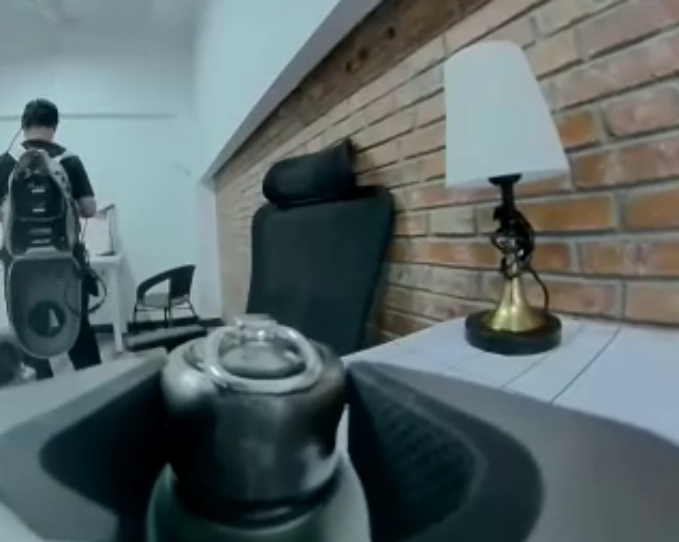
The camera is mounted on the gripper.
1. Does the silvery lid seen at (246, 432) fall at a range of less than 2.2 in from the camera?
No
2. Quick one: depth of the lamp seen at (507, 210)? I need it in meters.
I'd estimate 0.418 m.
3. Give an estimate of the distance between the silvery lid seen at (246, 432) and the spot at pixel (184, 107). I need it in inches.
Estimated: 133.6 in.
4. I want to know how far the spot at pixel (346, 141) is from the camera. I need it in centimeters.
The spot at pixel (346, 141) sits about 81.3 cm away.
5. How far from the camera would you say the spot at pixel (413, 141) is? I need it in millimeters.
About 696 mm.
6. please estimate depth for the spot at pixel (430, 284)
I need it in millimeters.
The depth is 728 mm.
